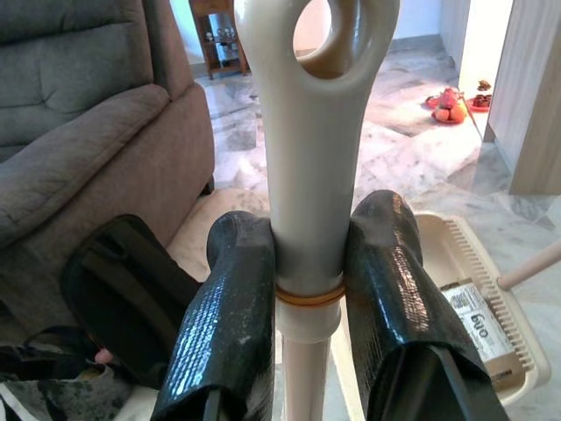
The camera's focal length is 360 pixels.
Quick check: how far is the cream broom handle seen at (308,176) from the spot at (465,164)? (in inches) About 60.6 inches.
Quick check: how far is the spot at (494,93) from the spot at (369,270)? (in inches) About 64.4 inches.
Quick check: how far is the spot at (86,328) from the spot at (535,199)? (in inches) About 54.4 inches.
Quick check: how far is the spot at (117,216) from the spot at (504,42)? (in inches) About 56.9 inches.
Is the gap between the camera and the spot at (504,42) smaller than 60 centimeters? No.
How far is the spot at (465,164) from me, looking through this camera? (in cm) About 142.8 centimeters.
